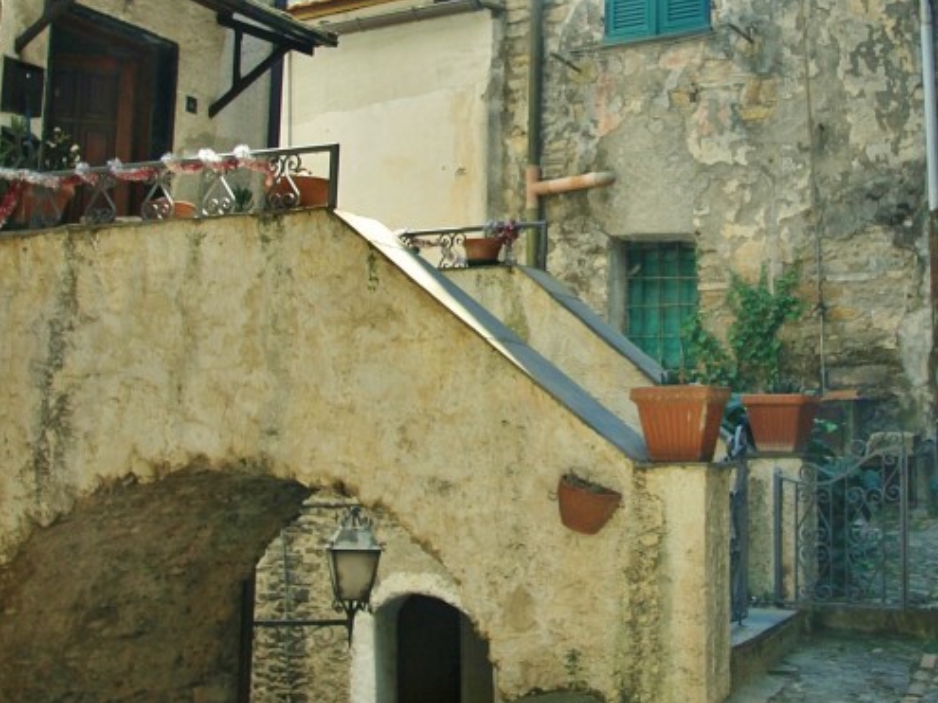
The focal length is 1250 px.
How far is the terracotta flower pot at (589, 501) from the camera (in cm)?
581.2
